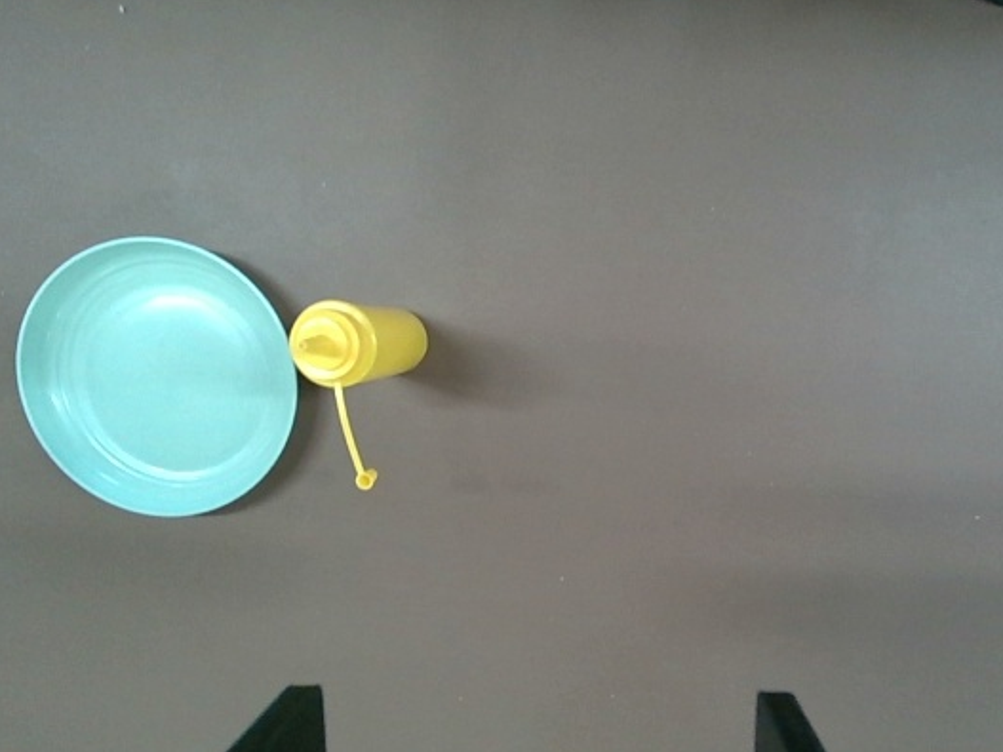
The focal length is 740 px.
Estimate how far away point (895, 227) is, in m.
0.519
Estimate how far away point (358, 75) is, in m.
0.509
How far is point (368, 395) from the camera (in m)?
0.543
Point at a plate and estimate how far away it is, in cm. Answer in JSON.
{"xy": [153, 360], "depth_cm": 53.7}
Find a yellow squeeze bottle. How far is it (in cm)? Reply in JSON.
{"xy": [347, 345], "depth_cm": 39.1}
